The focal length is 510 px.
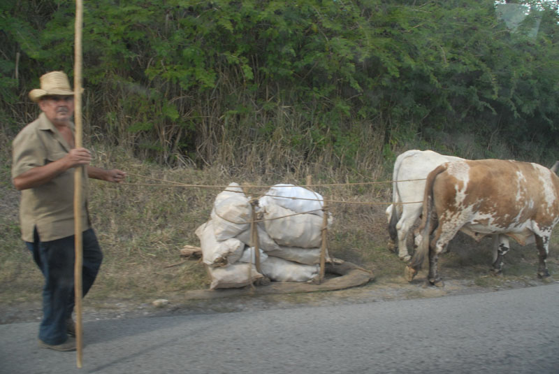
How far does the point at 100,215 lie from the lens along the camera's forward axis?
6.95m

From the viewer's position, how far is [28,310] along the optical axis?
15.4 feet

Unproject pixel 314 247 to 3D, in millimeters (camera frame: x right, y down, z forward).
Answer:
(385, 669, 5656)

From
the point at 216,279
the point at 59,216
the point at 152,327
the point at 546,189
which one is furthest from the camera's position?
the point at 546,189

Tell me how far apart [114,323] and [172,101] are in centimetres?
510

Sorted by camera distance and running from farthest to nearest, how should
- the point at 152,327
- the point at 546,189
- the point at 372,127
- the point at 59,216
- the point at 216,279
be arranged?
the point at 372,127 → the point at 546,189 → the point at 216,279 → the point at 152,327 → the point at 59,216

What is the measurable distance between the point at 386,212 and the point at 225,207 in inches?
150

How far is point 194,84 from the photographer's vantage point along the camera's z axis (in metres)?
8.67

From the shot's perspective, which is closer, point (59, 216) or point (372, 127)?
point (59, 216)

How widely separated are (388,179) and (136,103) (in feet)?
15.8

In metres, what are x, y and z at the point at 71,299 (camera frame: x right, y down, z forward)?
(-1.56, 0.85, 3.82)

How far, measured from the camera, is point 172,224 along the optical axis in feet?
23.4

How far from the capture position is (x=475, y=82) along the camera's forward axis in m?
11.2

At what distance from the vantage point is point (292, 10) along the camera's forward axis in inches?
329

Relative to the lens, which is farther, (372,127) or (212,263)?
(372,127)

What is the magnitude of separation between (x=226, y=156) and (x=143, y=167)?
143 cm

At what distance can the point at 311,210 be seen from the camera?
5617 mm

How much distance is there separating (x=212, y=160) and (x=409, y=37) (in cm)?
424

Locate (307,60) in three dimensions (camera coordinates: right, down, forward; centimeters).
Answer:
(48, -219, 880)

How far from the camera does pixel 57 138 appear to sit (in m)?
3.63

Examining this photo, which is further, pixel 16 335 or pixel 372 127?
pixel 372 127

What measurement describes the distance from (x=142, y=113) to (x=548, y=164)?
1032 cm

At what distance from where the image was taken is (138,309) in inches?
192
